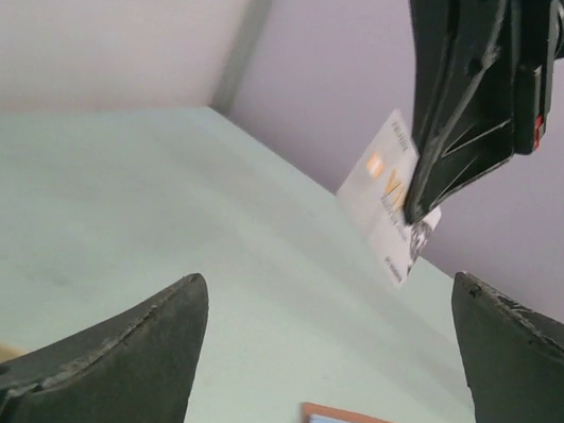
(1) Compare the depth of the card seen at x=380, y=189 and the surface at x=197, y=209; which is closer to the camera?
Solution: the card seen at x=380, y=189
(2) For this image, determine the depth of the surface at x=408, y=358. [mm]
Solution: around 511 mm
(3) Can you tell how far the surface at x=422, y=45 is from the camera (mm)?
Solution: around 235 mm
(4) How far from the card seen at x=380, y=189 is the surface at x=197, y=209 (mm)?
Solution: around 411 mm
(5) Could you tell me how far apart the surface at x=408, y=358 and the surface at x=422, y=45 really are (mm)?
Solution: around 385 mm
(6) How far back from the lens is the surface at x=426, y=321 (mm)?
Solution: around 593 mm
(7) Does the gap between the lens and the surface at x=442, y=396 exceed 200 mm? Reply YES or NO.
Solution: YES
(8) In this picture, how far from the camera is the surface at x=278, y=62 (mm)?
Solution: around 876 mm
